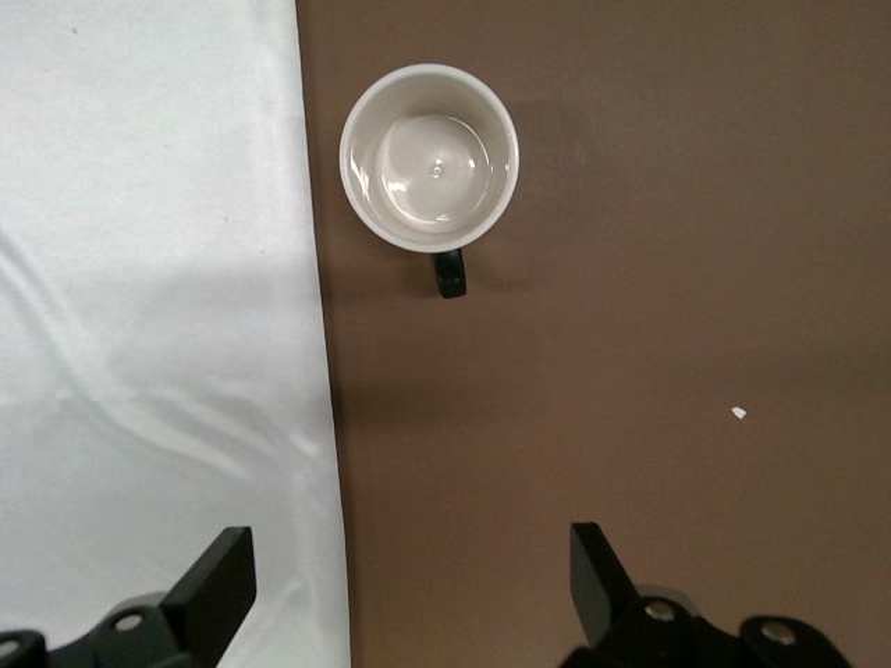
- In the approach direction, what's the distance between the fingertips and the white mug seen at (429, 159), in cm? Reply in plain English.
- Only counting the approach direction, the white mug seen at (429, 159) is forward of the fingertip plane by 21.7 centimeters.
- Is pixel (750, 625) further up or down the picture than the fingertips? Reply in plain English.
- In the picture, pixel (750, 625) appears further down.
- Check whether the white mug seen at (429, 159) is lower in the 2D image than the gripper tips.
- No.
